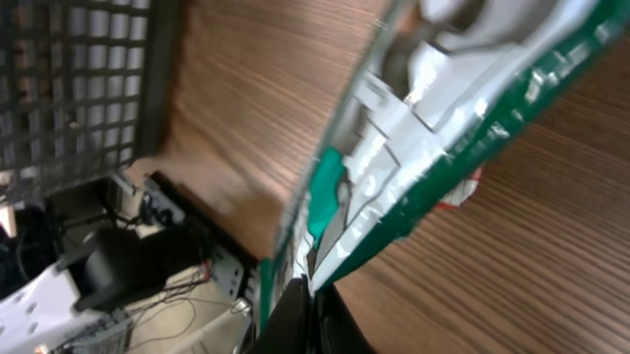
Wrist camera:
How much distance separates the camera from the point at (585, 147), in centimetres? Depth: 20.4 cm.
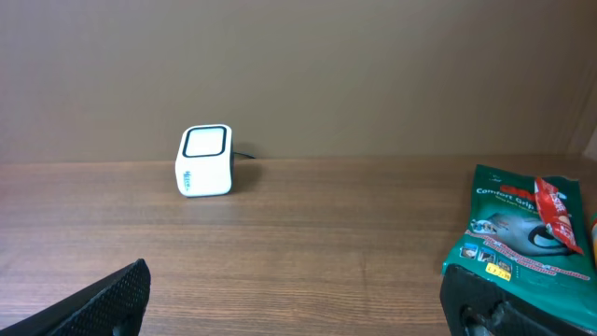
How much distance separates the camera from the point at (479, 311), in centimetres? Depth: 7.6 cm.
